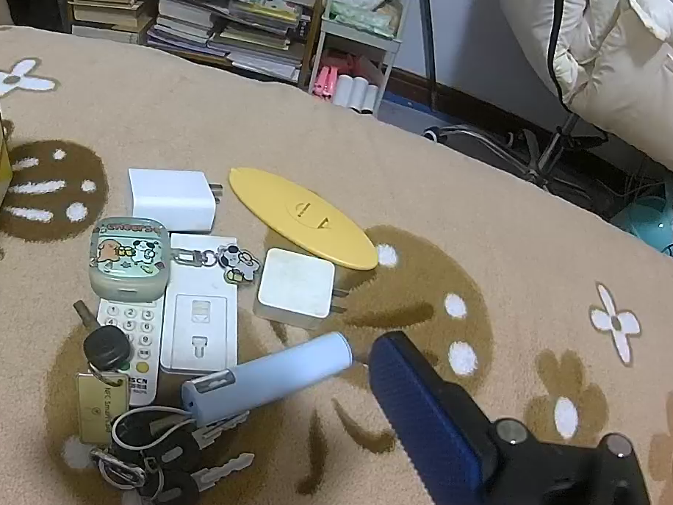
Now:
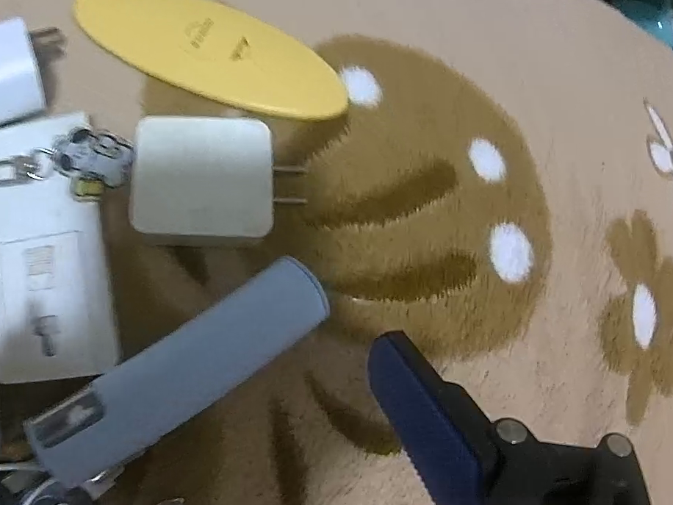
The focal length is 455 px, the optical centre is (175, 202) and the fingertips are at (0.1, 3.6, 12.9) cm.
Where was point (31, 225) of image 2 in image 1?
[198, 289]
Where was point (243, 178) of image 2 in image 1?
[317, 288]
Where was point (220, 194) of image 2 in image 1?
[305, 293]
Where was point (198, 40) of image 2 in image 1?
[300, 213]
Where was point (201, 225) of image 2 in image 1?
[293, 306]
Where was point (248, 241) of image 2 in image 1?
[313, 323]
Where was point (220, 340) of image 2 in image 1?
[297, 360]
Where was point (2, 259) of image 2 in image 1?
[178, 302]
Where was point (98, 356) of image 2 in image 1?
[227, 363]
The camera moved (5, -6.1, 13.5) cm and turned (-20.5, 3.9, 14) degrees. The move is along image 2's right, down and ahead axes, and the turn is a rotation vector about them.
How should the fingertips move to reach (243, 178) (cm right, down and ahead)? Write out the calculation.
In image 1: (317, 288)
Lens distortion: small
Corrected for the turn = (317, 288) rotated by (20.5, -3.9, -14) degrees = (281, 92)
Shift in y = 92 - 178 = -86 px
Pixels from centre = 92 - 202 = -110 px
Depth = (focal length · move down - pixels from centre · move ahead) / shift = (455 · (-6.1) - (-110) · 13.5) / (-86) = (-2775.5 - (-1485)) / (-86) = -1290.5 / (-86) = 15.0 cm
Right of the camera = (x - centre x) · depth / focal length = (243 - 175) · 15.0 / 455 = 2.2 cm
Down from the camera = (y - centre y) · depth / focal length = (178 - 202) · 15.0 / 455 = -0.8 cm
From the fingertips = (right, down, depth) - fingertips = (2.2, -0.8, 15.0) - (0.1, 3.6, 12.9) = (2.1, -4.4, 2.1) cm
Would closing now pinch that exact spot? no
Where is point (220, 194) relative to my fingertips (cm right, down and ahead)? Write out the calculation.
In image 1: (305, 293)
Lens distortion: small
Corrected for the turn = (305, 293) rotated by (20.5, -3.9, -14) degrees = (271, 100)
Shift in y = 100 - 194 = -94 px
Pixels from centre = 100 - 202 = -102 px
Depth = (focal length · move down - pixels from centre · move ahead) / shift = (455 · (-6.1) - (-102) · 13.5) / (-94) = (-2775.5 - (-1377)) / (-94) = -1398.5 / (-94) = 14.9 cm
Right of the camera = (x - centre x) · depth / focal length = (220 - 175) · 14.9 / 455 = 1.5 cm
Down from the camera = (y - centre y) · depth / focal length = (194 - 202) · 14.9 / 455 = -0.3 cm
From the fingertips = (right, down, depth) - fingertips = (1.5, -0.3, 14.9) - (0.1, 3.6, 12.9) = (1.4, -3.9, 2.0) cm
Would closing now pinch that exact spot? no
